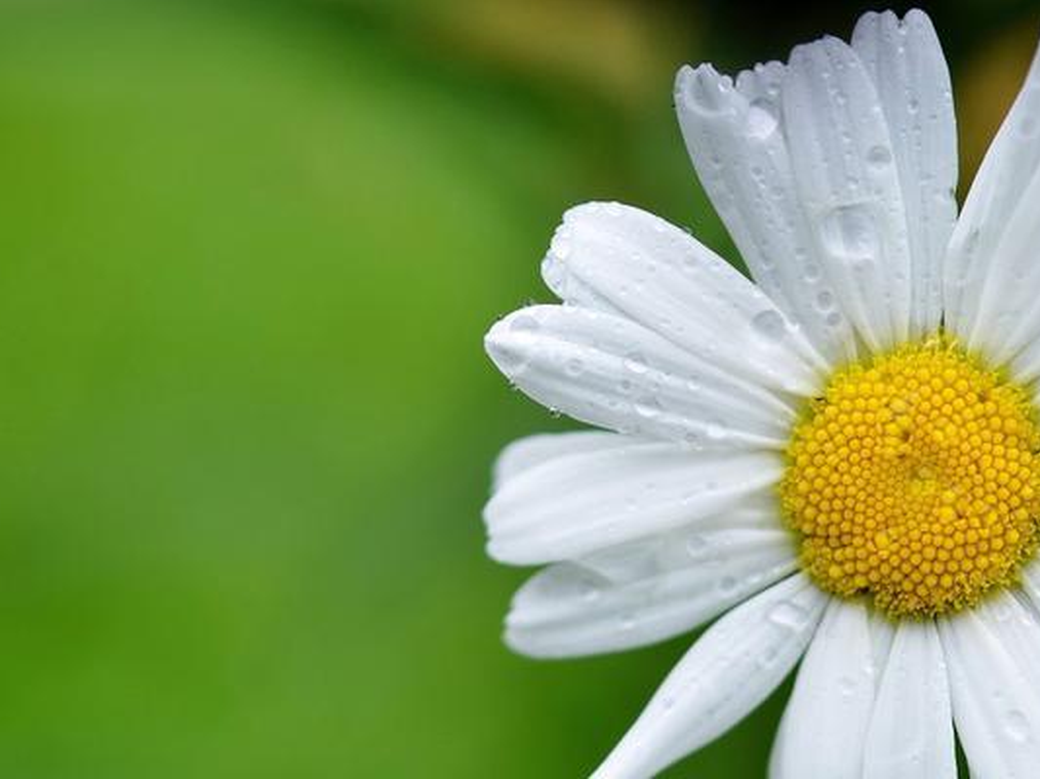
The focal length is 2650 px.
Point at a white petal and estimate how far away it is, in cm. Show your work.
Location: (916, 143)
Opposite edges: (892, 14), (935, 327)
Size in the image = sqrt((935 - 892)^2 + (327 - 14)^2) = 316 px
True size ≈ 1.8 cm
Depth = focal length * true size / size in the image = 2650 * 1.8 / 316 = 15.1 cm
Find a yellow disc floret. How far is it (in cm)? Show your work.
Location: (920, 481)
Opposite edges: (800, 559), (1033, 407)
Size in the image = sqrt((1033 - 800)^2 + (559 - 407)^2) = 278 px
True size ≈ 1.6 cm
Depth = focal length * true size / size in the image = 2650 * 1.6 / 278 = 15.3 cm
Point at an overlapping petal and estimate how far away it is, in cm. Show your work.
Location: (648, 586)
Opposite edges: (506, 633), (789, 541)
Size in the image = sqrt((789 - 506)^2 + (633 - 541)^2) = 298 px
True size ≈ 1.7 cm
Depth = focal length * true size / size in the image = 2650 * 1.7 / 298 = 15.1 cm
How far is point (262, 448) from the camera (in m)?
0.194
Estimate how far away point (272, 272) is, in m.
0.201
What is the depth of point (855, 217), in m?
0.152
